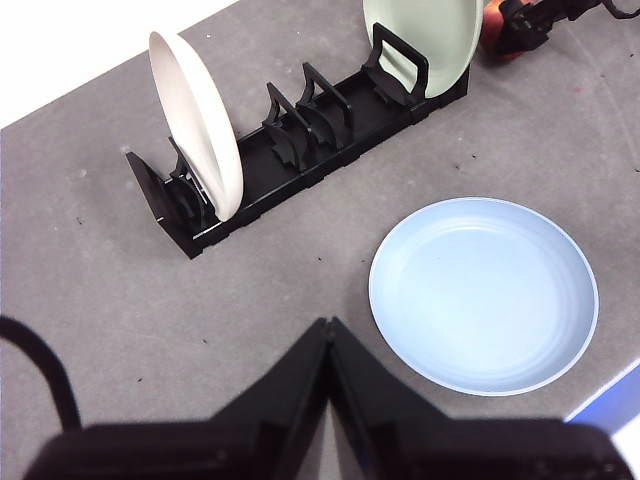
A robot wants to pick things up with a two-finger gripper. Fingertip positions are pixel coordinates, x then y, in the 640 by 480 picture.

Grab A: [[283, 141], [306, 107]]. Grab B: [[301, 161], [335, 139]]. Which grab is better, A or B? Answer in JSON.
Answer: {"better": "A", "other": "off_balance"}

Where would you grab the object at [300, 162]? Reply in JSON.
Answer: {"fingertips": [[275, 136], [314, 113]]}

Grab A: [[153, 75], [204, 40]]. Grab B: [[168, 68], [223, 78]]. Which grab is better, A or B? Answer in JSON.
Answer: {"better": "A", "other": "finger_hits_object"}

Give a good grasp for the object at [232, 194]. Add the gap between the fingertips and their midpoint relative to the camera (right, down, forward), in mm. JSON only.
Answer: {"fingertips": [[126, 95], [203, 53]], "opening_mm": 79, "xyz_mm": [-148, -152, 417]}

